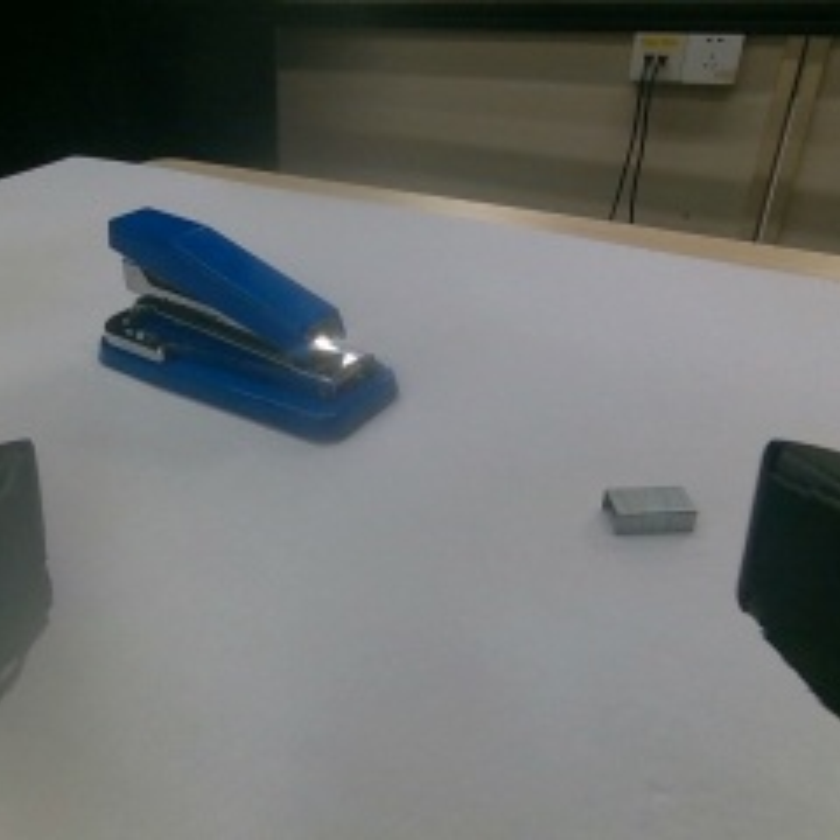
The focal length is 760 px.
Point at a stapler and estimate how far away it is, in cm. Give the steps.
Pixel: (225, 334)
Opposite edges: (219, 404), (268, 265)
Span in pixels = sqrt((268 - 219)^2 + (404 - 265)^2) = 147 px
Real span ≈ 5.7 cm
Distance from the camera = focal length * real span / span in pixels = 760 * 5.7 / 147 = 29.5 cm
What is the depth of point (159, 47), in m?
1.16
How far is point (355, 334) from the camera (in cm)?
35.1
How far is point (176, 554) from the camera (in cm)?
22.9
